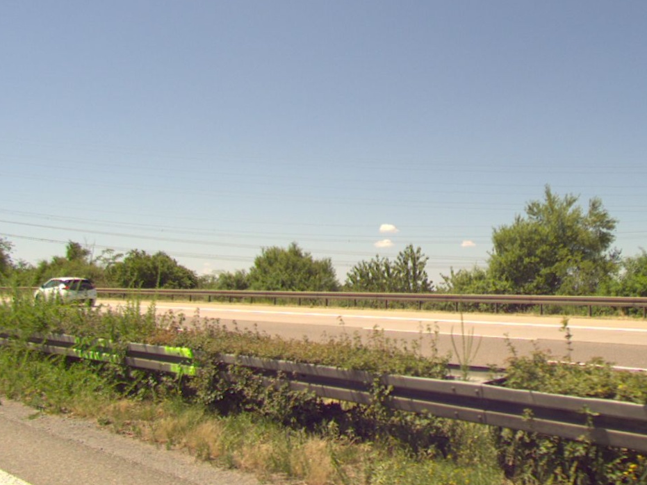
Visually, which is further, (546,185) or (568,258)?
(546,185)

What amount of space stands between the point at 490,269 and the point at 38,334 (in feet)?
77.4

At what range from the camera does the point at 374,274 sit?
118 feet

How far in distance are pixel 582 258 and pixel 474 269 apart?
4.96 metres

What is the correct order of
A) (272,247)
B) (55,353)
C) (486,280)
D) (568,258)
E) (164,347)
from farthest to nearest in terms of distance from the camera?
(272,247)
(486,280)
(568,258)
(55,353)
(164,347)

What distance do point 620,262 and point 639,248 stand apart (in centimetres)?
274

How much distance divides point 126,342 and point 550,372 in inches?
256

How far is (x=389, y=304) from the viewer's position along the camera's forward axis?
112 feet

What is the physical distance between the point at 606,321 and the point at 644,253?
227 inches

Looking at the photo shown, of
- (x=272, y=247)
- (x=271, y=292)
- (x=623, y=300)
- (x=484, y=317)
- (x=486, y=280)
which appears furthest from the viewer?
(x=272, y=247)

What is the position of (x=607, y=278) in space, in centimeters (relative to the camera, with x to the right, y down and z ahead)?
(1268, 153, 2955)

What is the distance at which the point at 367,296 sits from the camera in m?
31.5

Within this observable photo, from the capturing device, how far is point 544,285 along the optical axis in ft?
97.5

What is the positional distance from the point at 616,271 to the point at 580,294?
2504 mm

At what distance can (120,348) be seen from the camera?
896 centimetres

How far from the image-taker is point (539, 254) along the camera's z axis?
29.6m

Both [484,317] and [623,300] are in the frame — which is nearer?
[623,300]

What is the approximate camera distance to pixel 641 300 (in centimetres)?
2189

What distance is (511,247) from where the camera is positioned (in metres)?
30.8

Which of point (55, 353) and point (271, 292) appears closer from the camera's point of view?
point (55, 353)

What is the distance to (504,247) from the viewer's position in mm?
31498

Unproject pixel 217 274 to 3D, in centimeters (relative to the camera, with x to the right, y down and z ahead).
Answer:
(-658, 199, 4535)

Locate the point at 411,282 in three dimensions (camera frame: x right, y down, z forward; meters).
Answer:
(4.54, 2.00, 35.28)
